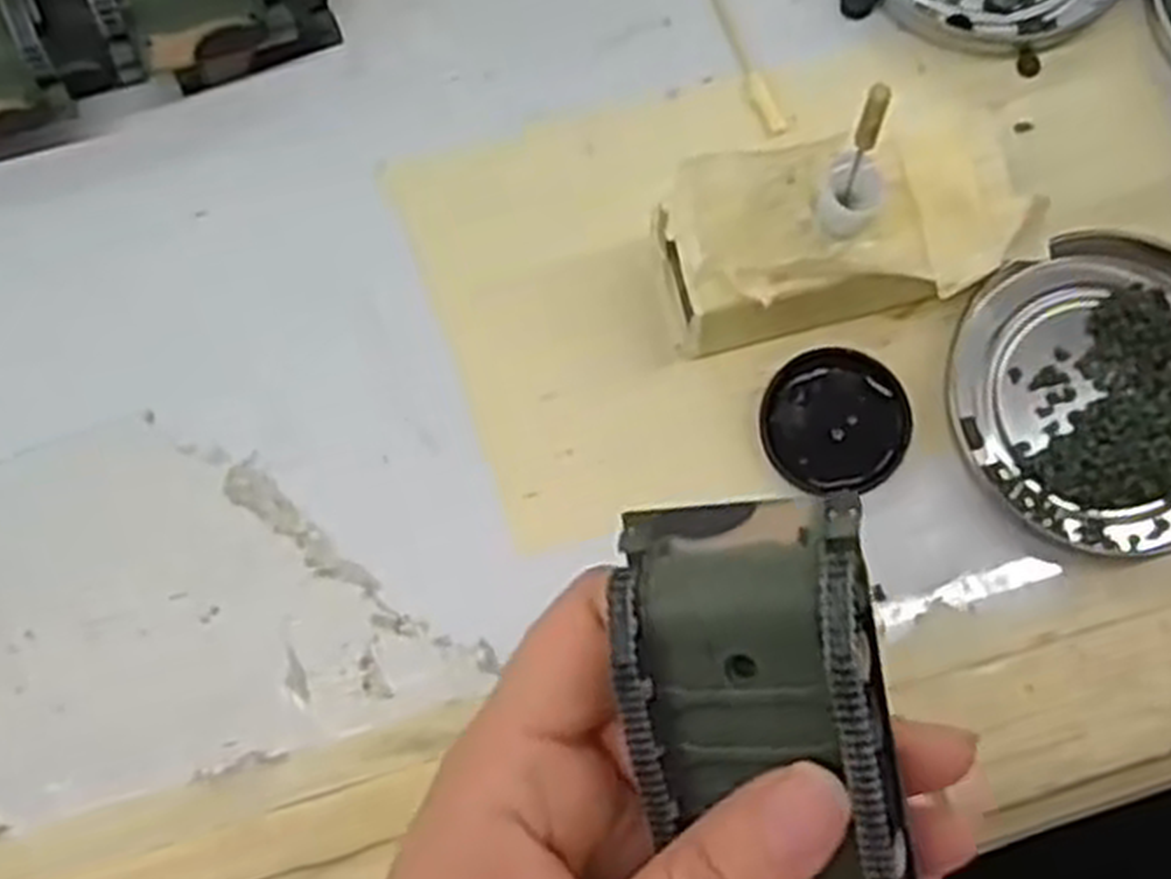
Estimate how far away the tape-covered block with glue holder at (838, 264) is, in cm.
27.6
